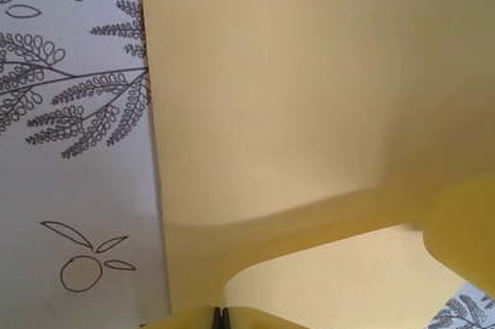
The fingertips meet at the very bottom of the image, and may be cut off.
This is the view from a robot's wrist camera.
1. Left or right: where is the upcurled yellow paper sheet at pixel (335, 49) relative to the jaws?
right
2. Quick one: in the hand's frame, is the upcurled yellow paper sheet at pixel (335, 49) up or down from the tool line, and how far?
up: 4.2 cm
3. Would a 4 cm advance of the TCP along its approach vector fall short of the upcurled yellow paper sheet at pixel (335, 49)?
yes
